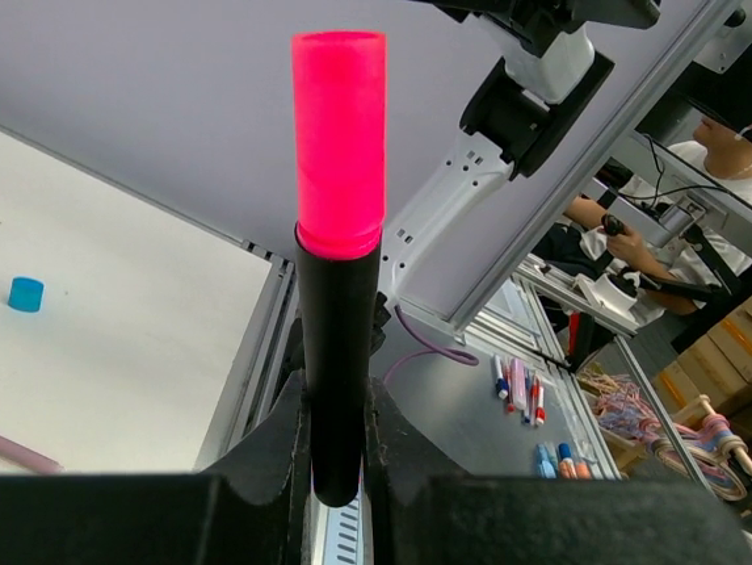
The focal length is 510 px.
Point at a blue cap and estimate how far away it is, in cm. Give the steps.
Position in the image: (25, 292)
Edges: (23, 310), (29, 278)
Size in the image = √((29 - 23)² + (310 - 278)²) = 33 px
True size ≈ 3.2 cm
Depth = focal length × true size / size in the image = 510 × 3.2 / 33 = 49.5 cm
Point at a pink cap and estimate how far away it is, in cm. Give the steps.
Position in the image: (340, 65)
Edges: (338, 32), (338, 259)
Size in the image = 259 - 32 = 227 px
True size ≈ 3.5 cm
Depth = focal length × true size / size in the image = 510 × 3.5 / 227 = 7.9 cm
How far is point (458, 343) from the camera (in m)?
0.875
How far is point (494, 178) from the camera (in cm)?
49.6
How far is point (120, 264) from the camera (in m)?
0.601
